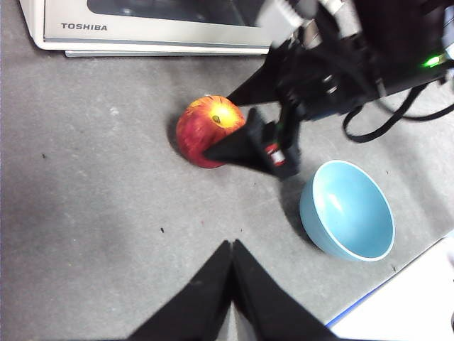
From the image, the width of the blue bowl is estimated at one hundred sixteen millimetres.
